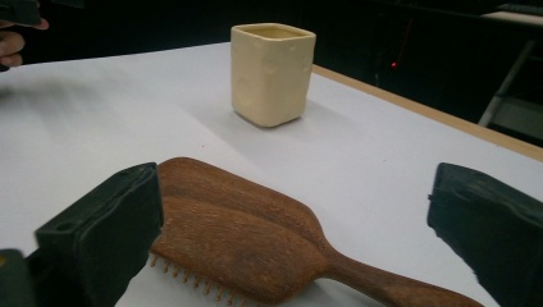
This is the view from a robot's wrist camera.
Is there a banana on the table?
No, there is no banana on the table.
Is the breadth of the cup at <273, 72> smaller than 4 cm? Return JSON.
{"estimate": false}
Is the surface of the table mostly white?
Yes, the surface is mostly white.
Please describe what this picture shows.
A wooden hairbrush and a cream-coloured, squarish cup rest on a white tabletop, with dark gripper fingers visible at either side of the view.
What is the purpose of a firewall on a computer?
A firewall monitors network traffic and blocks connections that are not permitted.
